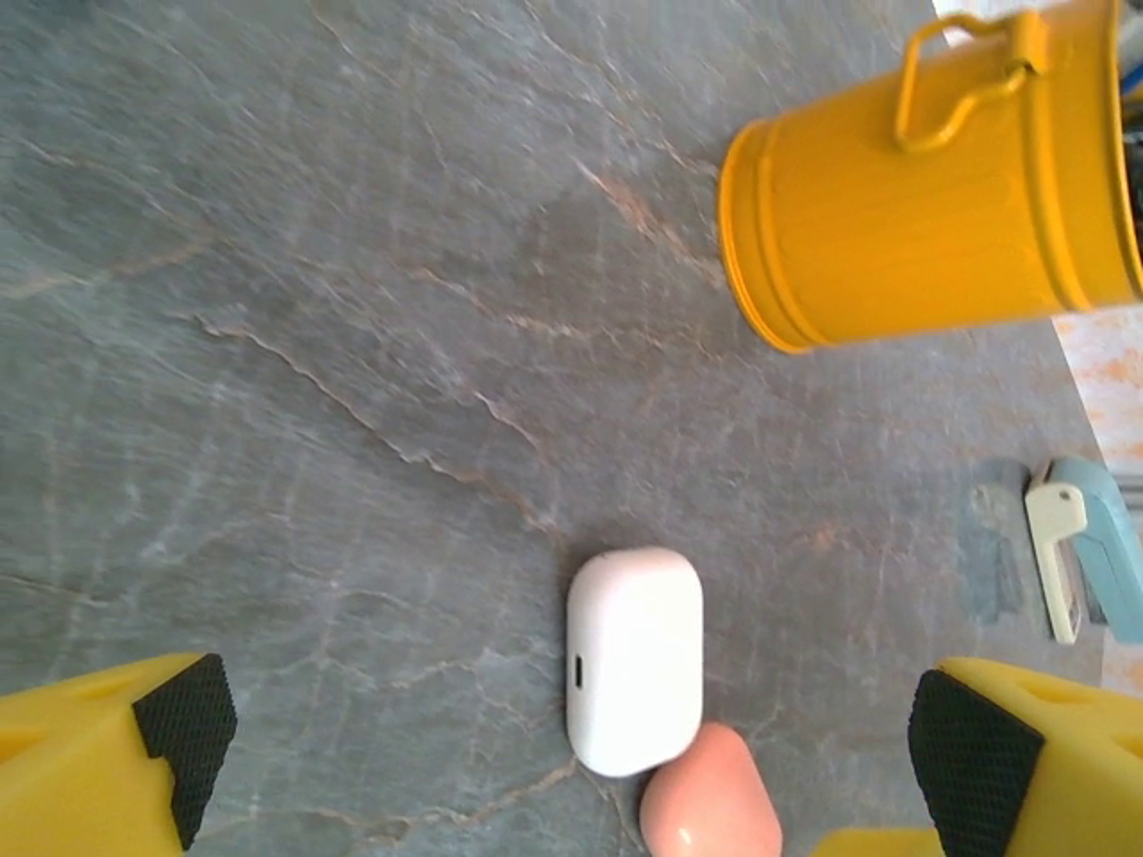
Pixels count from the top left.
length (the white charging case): 5.8 cm
